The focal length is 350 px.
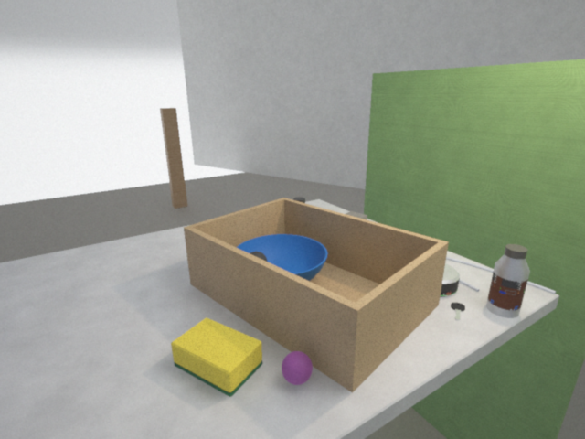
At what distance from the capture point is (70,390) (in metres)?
0.440

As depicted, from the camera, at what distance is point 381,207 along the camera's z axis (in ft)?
4.213

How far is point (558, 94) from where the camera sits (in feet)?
2.509

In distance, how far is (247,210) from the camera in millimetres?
727

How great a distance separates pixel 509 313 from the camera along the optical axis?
56.8 centimetres

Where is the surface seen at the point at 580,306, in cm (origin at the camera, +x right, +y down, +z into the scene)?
(66.7, 20.2, 80.6)

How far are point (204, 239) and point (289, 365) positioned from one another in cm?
26.5

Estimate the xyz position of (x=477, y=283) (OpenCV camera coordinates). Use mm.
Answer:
(358, 125, 674)

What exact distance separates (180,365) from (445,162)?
900 mm

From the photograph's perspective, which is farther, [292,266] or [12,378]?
[292,266]

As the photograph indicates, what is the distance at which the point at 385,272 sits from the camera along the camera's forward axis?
0.654 m

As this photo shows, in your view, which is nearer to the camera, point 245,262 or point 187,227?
point 245,262

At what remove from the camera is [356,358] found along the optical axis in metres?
0.419

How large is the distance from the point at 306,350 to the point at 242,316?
5.57 inches

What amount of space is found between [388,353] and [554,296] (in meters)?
0.371

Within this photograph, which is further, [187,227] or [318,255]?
[318,255]

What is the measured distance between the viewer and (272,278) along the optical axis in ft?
1.599
